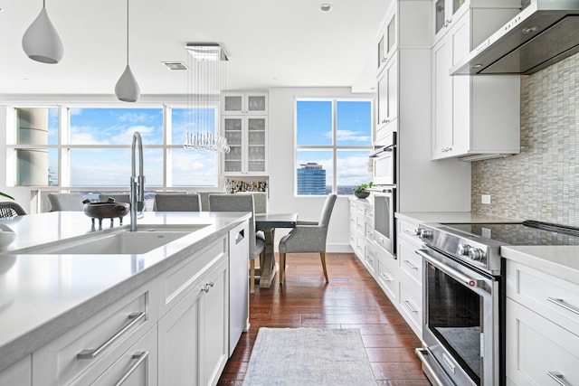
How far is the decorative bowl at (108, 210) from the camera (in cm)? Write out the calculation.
Opposite edges: (83, 209), (129, 208)
Actual span: about 22.7 cm
Span in the image = sqrt((129 - 83)^2 + (209 - 208)^2) = 46 px
Focal length: about 340 px
Distance = focal length * actual span / span in the image = 340 * 22.7 / 46 = 167.8 cm
